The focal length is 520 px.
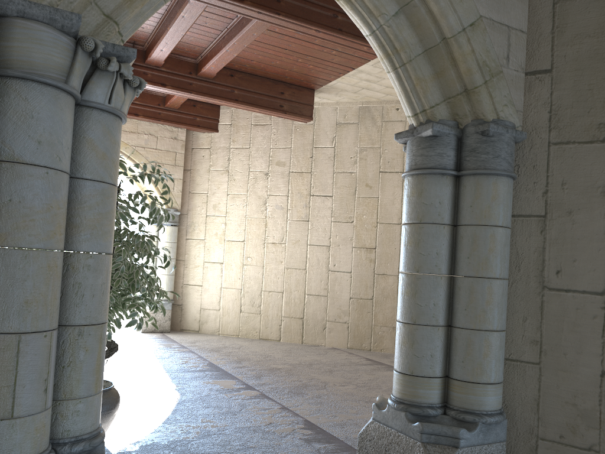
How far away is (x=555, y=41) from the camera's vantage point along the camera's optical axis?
2.45m

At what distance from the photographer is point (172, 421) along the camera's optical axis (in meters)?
3.39

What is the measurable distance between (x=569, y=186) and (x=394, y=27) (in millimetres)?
1063

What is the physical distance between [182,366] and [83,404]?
3.57 metres

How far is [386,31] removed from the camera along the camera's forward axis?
2.29m

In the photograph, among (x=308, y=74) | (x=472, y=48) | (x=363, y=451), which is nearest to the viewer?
(x=472, y=48)

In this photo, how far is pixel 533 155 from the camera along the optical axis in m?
2.47

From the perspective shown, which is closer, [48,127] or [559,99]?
[48,127]

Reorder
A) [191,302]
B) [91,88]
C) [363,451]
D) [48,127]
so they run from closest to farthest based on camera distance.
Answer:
[48,127] < [91,88] < [363,451] < [191,302]

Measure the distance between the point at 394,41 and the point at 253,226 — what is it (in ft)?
17.4

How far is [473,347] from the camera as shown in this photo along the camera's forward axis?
7.59ft

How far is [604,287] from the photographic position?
89.7 inches

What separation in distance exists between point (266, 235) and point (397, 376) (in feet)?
16.7

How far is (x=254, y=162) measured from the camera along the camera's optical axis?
295 inches

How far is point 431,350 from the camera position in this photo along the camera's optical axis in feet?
7.77

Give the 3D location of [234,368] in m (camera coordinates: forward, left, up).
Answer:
(5.22, 0.67, -1.17)

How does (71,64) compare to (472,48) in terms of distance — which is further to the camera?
(472,48)

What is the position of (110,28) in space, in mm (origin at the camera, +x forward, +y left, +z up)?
(1714, 628, 731)

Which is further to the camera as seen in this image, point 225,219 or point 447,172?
point 225,219

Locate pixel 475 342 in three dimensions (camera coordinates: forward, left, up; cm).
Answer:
(231, -76, -40)

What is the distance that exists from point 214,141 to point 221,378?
13.3ft

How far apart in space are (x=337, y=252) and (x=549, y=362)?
478 centimetres

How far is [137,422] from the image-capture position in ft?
10.9
